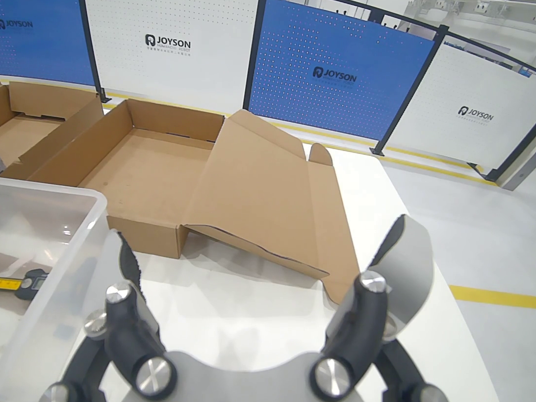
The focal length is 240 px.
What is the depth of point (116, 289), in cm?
8.1
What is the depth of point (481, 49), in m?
1.869
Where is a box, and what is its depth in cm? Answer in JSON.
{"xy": [249, 190], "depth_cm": 35.7}
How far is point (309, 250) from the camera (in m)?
0.320
